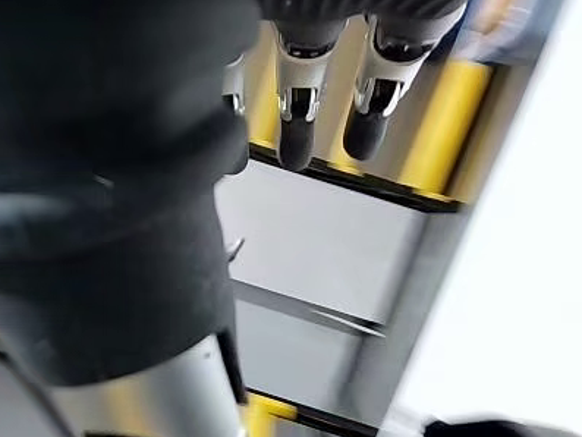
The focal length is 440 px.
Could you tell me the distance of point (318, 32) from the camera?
0.123m

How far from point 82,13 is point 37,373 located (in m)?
0.049

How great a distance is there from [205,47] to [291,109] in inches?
4.76

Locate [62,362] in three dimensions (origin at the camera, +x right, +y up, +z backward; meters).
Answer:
(-0.033, -0.021, -0.062)

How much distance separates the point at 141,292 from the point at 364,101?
4.92 inches

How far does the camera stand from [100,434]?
0.068 metres

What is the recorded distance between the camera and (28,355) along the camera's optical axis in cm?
6.0

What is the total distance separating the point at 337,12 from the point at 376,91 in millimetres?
73

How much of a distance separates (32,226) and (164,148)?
18mm

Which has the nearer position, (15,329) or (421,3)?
(15,329)

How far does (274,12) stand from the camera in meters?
0.077

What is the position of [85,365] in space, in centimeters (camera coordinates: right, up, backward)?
(-3.0, -2.2, -6.3)

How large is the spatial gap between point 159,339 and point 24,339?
0.060 feet

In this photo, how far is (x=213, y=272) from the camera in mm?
70

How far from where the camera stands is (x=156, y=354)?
0.066 metres

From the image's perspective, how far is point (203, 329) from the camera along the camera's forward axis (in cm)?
7.0

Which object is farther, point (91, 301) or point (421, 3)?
point (421, 3)

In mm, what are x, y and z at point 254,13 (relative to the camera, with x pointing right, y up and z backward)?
(-6, 30, -66)

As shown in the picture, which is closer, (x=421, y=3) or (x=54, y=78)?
(x=54, y=78)

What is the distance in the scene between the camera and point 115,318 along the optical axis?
0.202 feet

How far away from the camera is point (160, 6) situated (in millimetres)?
49
